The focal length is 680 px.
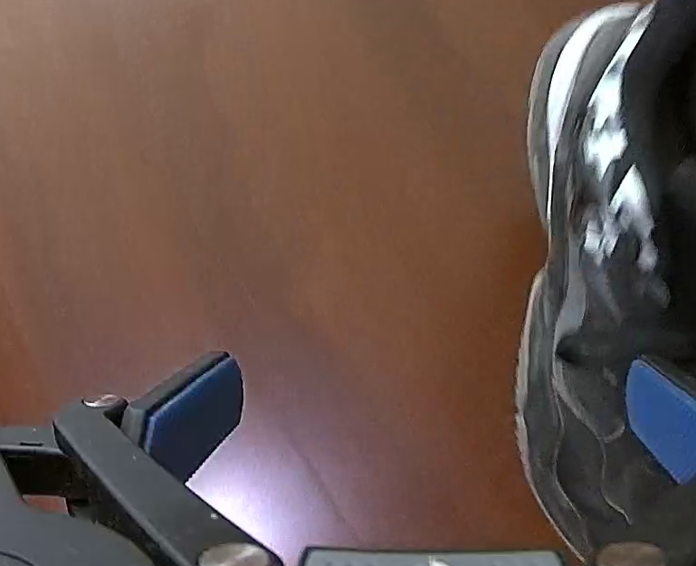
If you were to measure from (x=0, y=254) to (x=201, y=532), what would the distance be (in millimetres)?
622

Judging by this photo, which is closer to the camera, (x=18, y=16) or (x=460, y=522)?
(x=460, y=522)

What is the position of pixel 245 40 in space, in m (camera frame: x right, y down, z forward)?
(-0.097, -0.216, 0.584)

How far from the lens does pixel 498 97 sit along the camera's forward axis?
533 mm

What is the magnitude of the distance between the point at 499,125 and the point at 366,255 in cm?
15.1

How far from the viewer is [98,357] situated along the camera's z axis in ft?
1.853

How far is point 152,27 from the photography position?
605 mm

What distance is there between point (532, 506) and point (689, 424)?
1.347ft

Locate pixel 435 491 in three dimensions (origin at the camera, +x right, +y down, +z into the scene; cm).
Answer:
(6.3, 15.9, 49.8)

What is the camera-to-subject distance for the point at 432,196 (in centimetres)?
53.1

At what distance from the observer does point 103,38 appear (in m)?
0.615

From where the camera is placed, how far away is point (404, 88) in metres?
0.549

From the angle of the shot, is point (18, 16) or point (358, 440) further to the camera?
point (18, 16)

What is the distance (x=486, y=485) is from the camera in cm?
49.1

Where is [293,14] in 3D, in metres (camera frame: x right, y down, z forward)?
(-0.054, -0.240, 0.579)

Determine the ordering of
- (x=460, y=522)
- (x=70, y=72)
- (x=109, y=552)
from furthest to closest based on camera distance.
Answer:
(x=70, y=72) → (x=460, y=522) → (x=109, y=552)

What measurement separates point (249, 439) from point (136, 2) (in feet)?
1.407

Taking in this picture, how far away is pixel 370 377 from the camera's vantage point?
0.519 metres

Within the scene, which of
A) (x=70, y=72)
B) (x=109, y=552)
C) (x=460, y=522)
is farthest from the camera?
(x=70, y=72)

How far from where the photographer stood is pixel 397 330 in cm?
52.1

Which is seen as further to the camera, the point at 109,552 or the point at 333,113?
the point at 333,113

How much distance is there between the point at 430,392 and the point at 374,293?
88mm

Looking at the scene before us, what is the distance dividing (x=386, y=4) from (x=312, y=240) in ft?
0.718
